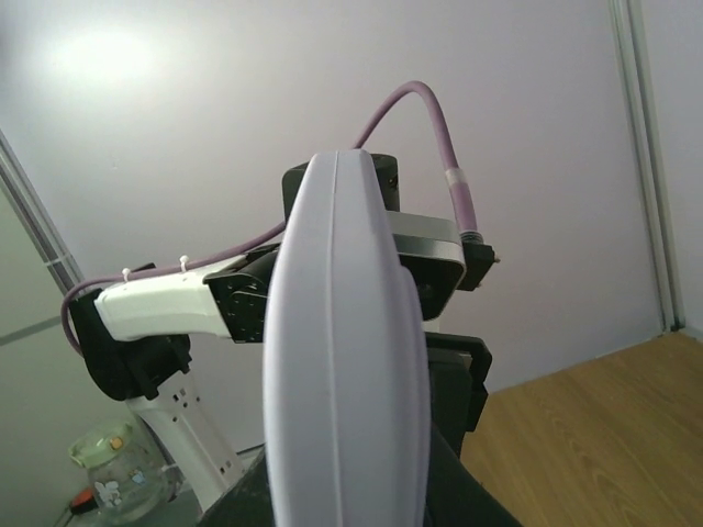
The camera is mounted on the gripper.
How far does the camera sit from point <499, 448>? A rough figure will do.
0.66 m

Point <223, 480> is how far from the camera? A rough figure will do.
0.50 m

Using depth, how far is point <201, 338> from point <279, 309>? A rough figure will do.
0.81 m

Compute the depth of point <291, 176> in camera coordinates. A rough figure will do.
0.26 m

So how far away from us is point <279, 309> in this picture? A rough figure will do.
0.06 m

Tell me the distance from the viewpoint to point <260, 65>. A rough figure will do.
0.67 m

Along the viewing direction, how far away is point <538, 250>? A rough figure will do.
0.78 m

